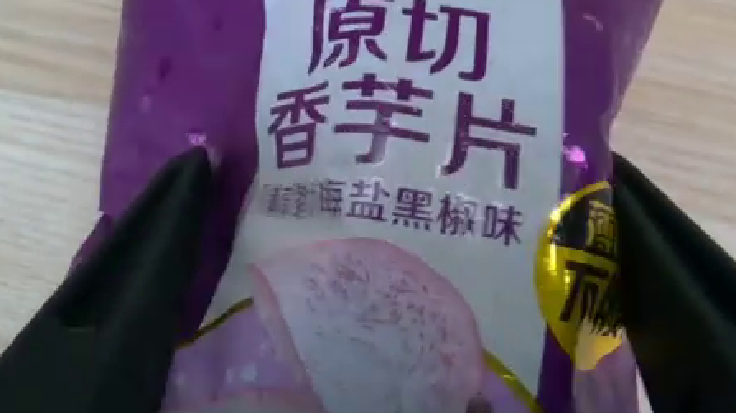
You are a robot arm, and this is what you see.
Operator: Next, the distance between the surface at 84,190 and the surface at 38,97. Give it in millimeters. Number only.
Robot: 38
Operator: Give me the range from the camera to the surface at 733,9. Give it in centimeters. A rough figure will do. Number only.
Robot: 22
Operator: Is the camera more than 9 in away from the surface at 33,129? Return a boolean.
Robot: False
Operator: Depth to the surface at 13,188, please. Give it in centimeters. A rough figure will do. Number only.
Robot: 17
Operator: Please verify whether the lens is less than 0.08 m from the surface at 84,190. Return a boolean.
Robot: False
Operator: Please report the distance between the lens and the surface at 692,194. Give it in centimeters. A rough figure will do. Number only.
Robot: 19
